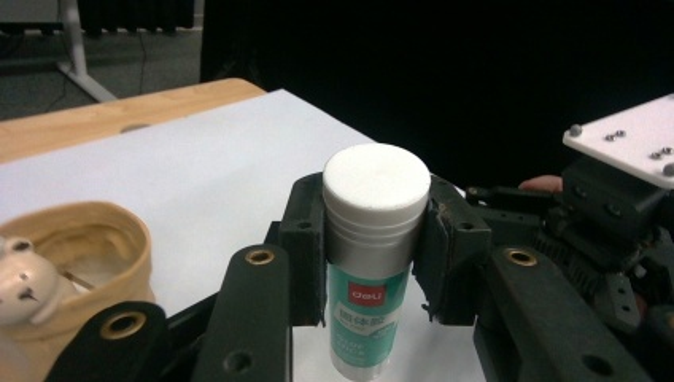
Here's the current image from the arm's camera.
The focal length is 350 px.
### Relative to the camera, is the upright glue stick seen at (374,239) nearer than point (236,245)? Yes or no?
yes

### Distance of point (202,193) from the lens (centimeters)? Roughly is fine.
34

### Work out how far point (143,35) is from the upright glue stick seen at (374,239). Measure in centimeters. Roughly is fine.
253

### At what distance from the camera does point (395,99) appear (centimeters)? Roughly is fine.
106

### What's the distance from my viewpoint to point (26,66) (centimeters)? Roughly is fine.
149

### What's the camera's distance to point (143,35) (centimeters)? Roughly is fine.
210

